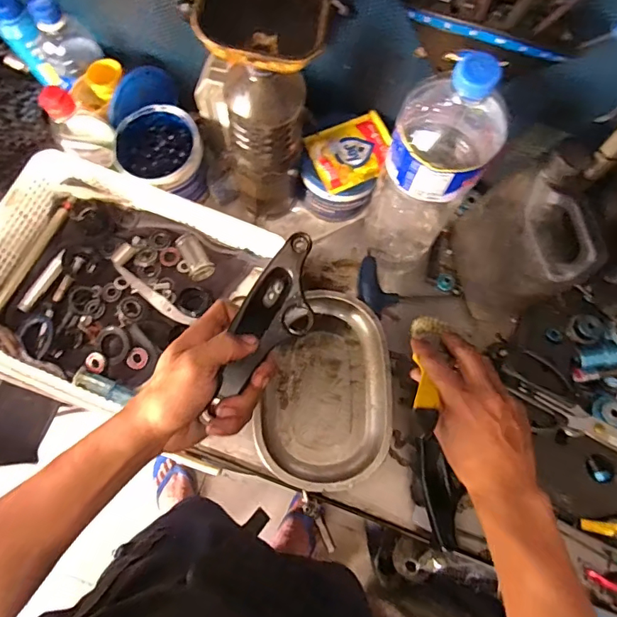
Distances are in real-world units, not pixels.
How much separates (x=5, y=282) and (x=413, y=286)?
0.509 metres

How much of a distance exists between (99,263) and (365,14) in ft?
1.350

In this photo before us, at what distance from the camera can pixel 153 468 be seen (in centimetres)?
132.7

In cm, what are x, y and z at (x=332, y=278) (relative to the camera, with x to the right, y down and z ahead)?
(3.0, -3.9, 62.1)

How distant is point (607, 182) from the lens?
19.15 inches

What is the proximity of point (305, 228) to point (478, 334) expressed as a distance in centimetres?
25.7

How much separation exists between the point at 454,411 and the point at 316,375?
18.5cm

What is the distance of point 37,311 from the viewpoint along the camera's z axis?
57.6 centimetres

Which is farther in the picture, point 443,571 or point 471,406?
point 443,571

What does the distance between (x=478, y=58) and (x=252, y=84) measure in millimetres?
183

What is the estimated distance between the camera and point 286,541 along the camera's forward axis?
1253 mm

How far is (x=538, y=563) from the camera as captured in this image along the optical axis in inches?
15.08

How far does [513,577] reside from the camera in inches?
15.35

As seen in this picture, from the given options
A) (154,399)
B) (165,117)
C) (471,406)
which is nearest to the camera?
(154,399)

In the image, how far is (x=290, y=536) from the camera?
1.260 meters

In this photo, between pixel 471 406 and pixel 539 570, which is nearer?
pixel 539 570

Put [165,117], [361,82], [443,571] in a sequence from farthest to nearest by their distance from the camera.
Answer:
[443,571]
[165,117]
[361,82]

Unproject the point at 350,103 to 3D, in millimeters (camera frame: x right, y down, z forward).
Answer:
(49, -240, 556)

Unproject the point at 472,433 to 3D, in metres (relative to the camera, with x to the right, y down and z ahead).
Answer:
(0.144, 0.109, 0.433)

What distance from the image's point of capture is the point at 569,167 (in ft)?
1.486

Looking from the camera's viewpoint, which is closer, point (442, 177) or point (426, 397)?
point (442, 177)

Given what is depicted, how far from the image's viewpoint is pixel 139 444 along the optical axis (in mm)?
374

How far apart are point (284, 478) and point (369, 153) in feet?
1.235
